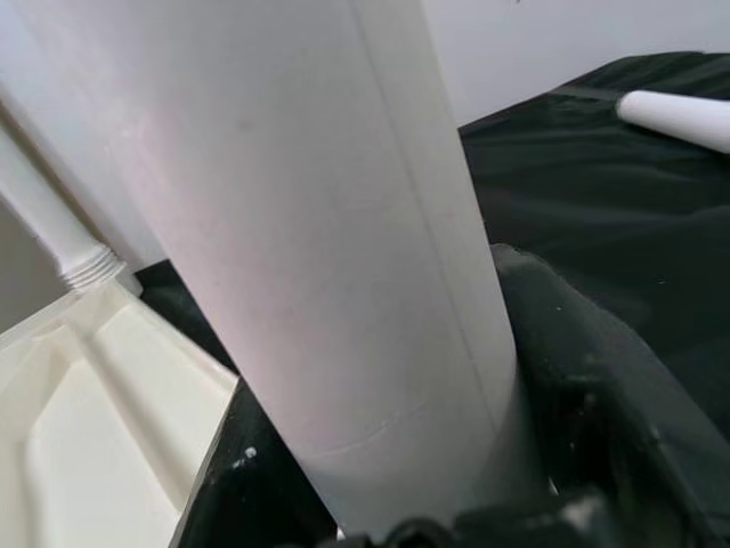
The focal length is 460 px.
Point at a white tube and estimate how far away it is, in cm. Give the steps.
Pixel: (285, 147)
Endpoints: (196, 296), (456, 137)
Apparent size = sqrt((456 - 196)^2 + (296 - 137)^2) = 305 px
Real size: about 4.0 cm
Depth = focal length * real size / apparent size = 460 * 4.0 / 305 = 6.0 cm
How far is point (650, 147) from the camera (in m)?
0.434
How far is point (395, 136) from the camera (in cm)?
6.0
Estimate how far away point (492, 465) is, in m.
0.061
